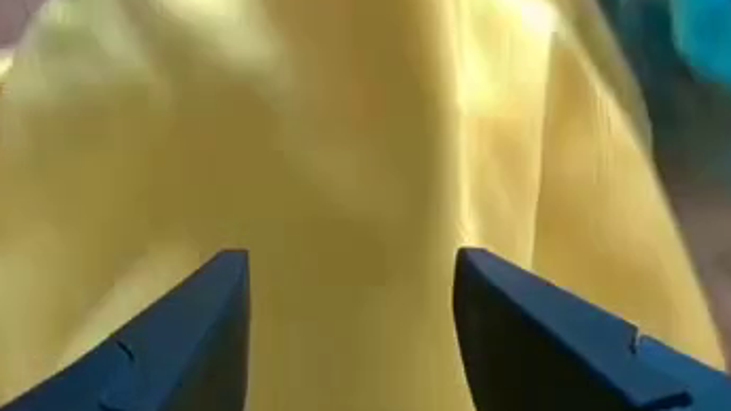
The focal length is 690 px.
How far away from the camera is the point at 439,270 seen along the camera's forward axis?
6.32 inches

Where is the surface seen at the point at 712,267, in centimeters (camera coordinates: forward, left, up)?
(30.9, -14.6, -2.6)

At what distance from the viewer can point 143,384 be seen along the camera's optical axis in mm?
64

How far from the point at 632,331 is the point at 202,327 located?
48 mm

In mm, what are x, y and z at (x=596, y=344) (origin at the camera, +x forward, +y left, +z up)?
(76, -24, -14)

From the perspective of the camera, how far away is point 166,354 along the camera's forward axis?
0.069 m

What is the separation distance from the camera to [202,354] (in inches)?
2.85

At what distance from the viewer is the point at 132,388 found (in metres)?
0.063

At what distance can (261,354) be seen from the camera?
16.6cm

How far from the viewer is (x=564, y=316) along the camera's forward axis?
83 mm

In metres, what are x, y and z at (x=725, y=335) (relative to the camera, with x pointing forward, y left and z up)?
(0.305, -0.149, -0.054)

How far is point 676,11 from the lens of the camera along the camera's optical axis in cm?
19.6

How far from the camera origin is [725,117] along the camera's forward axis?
1.047 ft
